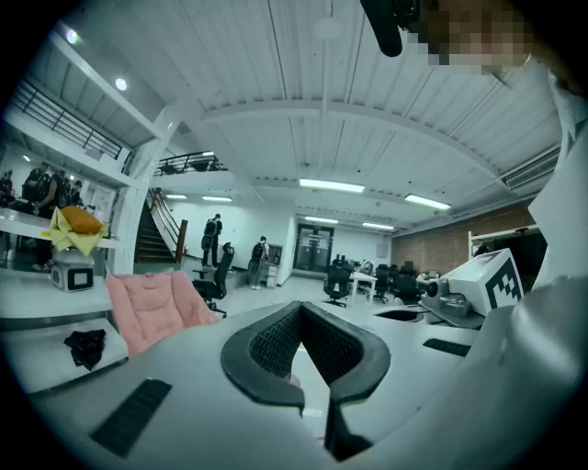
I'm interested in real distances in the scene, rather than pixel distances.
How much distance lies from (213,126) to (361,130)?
2.218 m

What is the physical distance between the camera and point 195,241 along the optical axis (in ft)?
13.823

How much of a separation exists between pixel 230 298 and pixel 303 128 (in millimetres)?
3351

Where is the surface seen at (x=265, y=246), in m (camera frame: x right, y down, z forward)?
(-0.810, 0.371, 3.587)

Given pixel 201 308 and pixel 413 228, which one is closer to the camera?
pixel 201 308

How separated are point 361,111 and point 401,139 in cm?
80.3

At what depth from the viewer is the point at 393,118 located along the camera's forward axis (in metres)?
1.130

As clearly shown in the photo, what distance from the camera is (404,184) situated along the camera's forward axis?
2436mm

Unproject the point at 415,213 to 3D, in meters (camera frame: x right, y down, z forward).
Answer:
(3.673, -0.588, 3.521)

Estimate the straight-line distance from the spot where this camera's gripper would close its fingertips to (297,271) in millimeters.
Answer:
5094

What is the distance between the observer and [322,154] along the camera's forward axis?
7.274 feet

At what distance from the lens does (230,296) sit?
8.760 feet

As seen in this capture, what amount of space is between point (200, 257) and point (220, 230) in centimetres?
145.8

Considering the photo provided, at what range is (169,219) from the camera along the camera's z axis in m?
3.609

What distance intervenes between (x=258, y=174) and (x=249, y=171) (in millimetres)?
247

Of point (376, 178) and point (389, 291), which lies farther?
point (389, 291)

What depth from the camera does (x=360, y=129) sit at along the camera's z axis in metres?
1.537

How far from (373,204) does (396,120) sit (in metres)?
2.832

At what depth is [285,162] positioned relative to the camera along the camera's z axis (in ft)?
8.538

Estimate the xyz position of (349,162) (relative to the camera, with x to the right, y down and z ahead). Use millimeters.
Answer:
(945, -1267, 2258)

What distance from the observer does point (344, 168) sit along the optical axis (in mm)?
2469

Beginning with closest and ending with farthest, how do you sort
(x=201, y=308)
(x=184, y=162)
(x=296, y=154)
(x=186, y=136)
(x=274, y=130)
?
1. (x=201, y=308)
2. (x=274, y=130)
3. (x=296, y=154)
4. (x=186, y=136)
5. (x=184, y=162)

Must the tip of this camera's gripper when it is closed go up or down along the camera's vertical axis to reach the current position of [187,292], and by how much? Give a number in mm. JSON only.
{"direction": "down", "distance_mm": 411}

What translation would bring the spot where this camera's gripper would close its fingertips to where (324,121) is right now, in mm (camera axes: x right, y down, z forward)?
(324, -1380, 1278)

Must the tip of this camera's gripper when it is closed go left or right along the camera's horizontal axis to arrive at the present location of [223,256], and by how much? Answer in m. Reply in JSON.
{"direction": "left", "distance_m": 1.169}

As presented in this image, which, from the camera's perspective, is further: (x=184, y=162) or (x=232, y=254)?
(x=184, y=162)

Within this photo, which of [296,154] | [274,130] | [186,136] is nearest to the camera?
[274,130]
